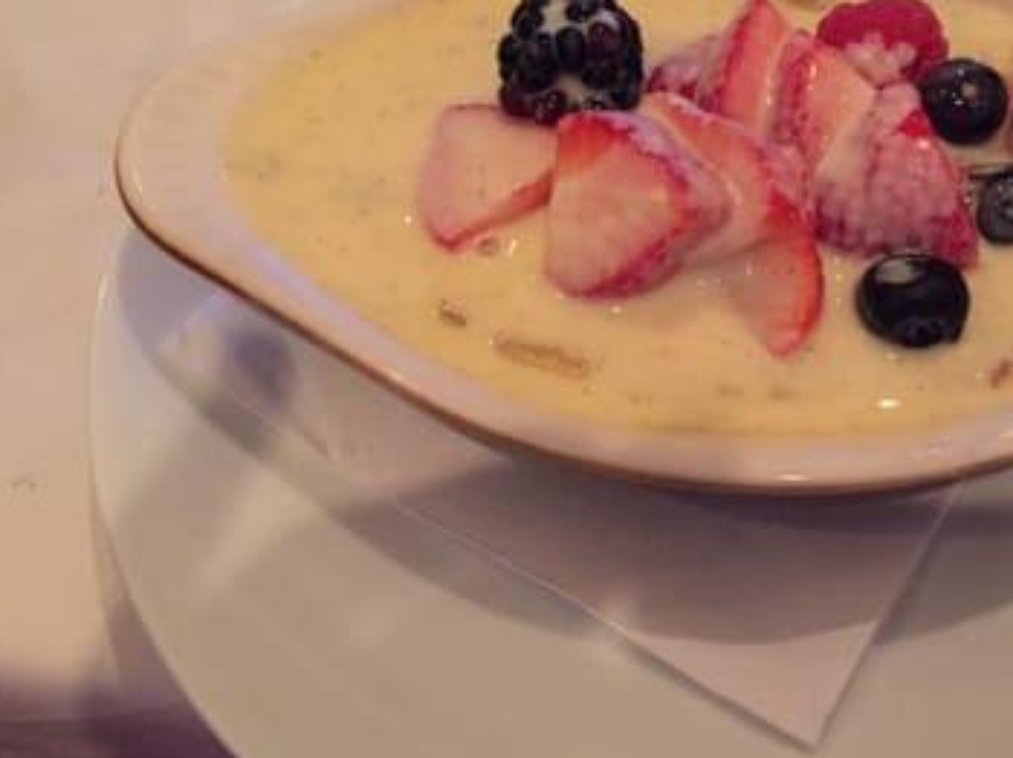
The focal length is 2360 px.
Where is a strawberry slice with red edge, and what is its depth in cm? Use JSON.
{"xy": [892, 186], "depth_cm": 34.7}
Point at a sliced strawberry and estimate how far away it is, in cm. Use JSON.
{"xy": [753, 227], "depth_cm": 34.7}
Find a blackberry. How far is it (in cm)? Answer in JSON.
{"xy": [568, 53], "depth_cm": 36.2}
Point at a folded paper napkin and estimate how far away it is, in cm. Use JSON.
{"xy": [597, 530], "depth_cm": 34.2}
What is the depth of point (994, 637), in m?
0.331
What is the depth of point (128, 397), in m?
0.352
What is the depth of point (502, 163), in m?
0.366
